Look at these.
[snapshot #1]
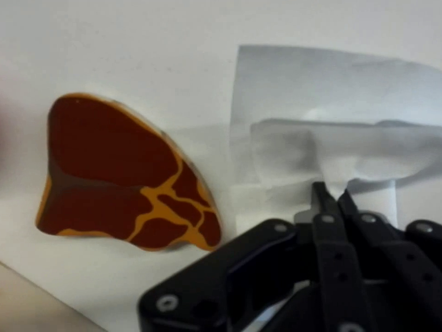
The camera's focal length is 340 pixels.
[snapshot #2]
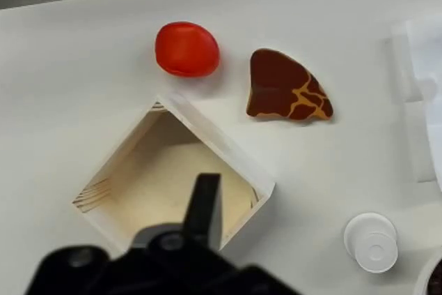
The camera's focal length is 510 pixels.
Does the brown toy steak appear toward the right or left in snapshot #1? left
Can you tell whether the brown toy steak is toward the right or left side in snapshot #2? right
